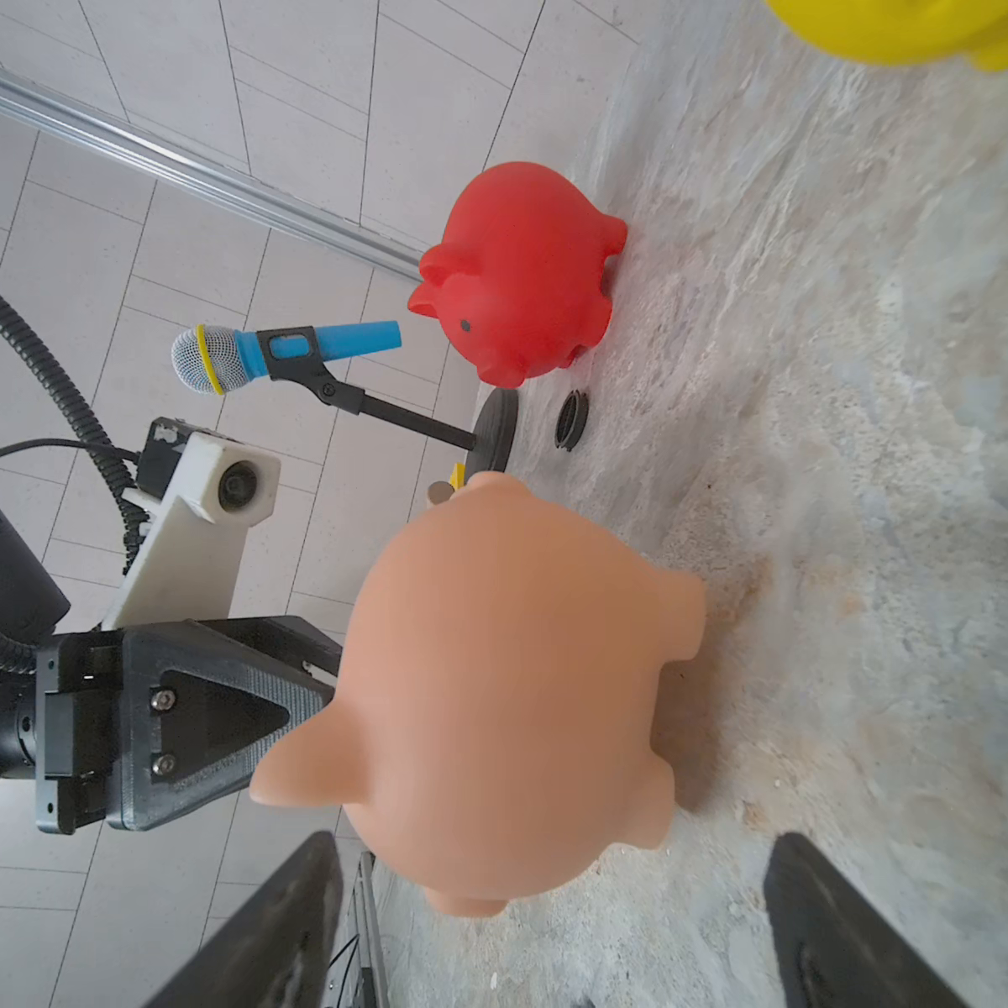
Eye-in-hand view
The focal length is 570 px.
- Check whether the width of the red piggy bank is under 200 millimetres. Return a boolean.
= True
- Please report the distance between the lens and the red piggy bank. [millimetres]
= 326
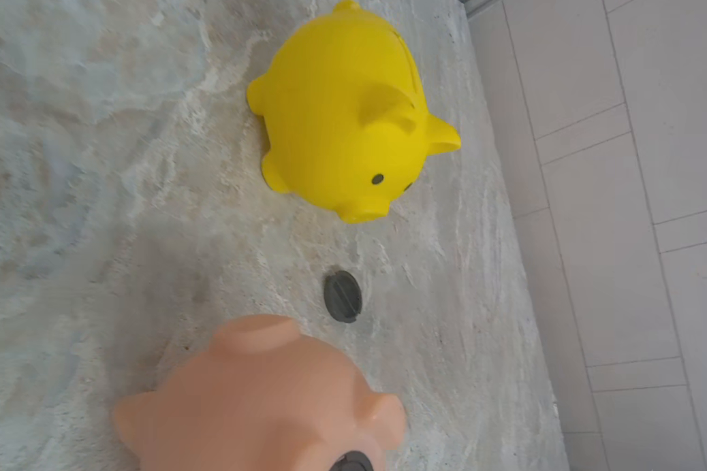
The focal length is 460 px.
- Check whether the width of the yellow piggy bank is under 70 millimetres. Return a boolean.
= False
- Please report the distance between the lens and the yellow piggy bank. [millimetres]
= 255
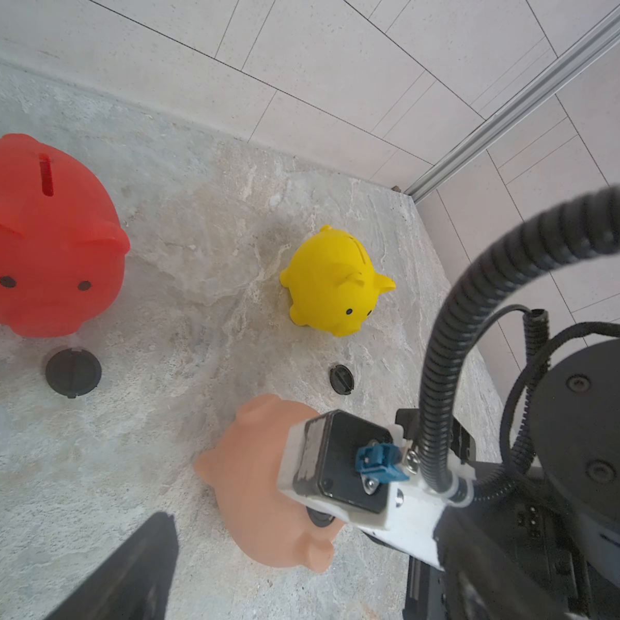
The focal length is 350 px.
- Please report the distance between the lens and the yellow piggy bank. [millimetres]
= 373
